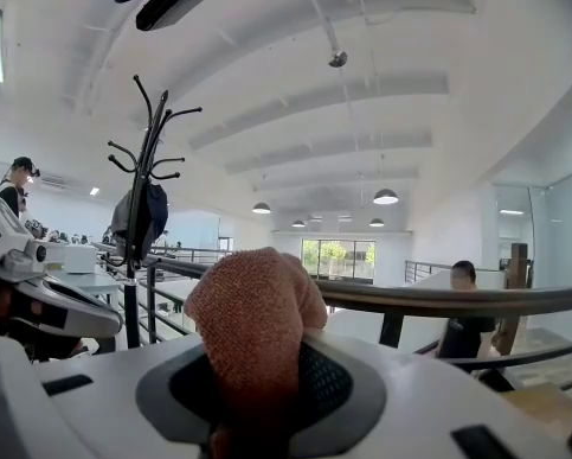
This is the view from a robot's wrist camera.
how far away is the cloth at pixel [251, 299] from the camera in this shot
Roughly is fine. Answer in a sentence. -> It's 7cm away.
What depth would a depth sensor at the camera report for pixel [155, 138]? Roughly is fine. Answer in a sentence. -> I'd estimate 50cm.
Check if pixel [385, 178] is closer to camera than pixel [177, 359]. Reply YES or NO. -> NO
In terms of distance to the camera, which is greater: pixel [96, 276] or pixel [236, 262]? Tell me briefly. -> Looks like pixel [96, 276].
